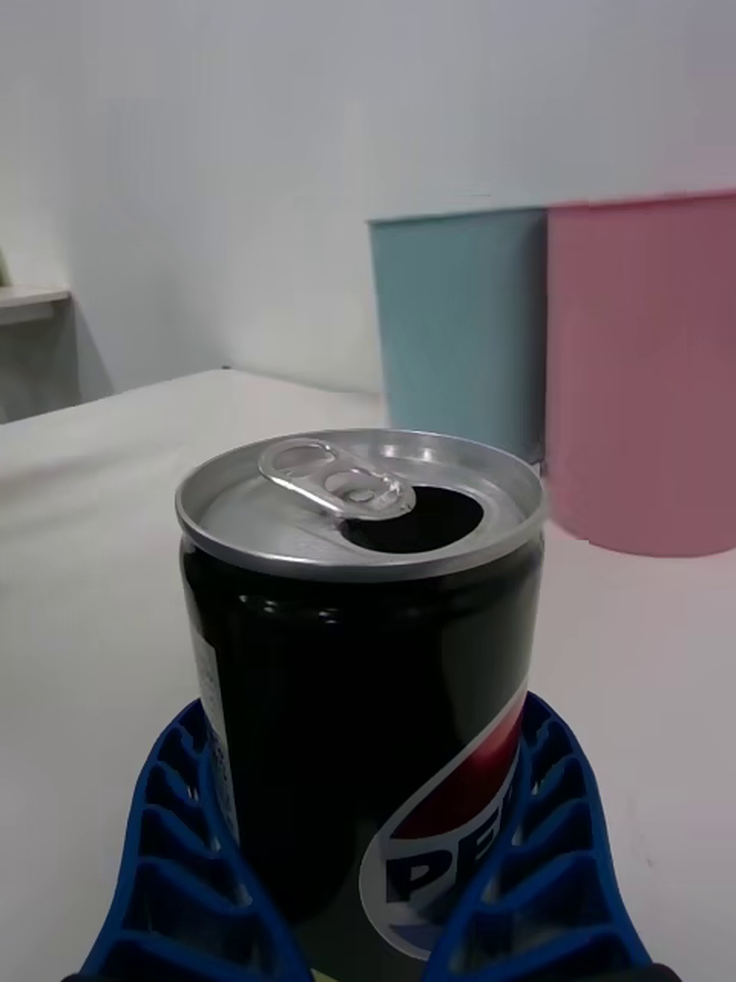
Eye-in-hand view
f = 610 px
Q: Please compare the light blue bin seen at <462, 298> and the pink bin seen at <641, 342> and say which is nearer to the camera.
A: pink bin
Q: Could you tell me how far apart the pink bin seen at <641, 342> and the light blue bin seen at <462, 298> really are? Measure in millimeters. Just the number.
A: 140
